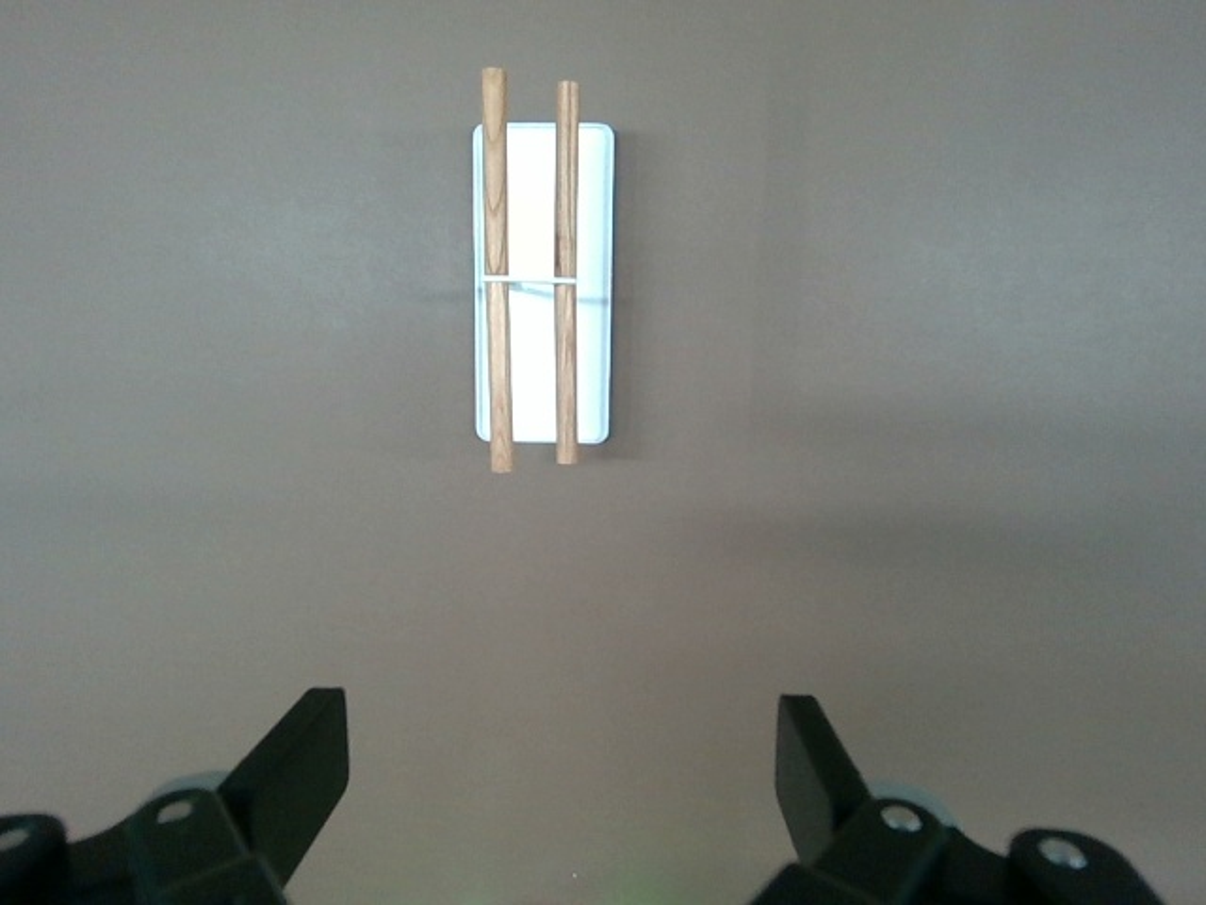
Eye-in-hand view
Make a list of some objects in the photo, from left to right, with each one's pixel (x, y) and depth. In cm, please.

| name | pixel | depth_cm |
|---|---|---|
| wooden stick | [494, 80] | 42.2 |
| white rectangular tray | [530, 146] | 54.8 |
| wooden stick | [568, 93] | 44.7 |

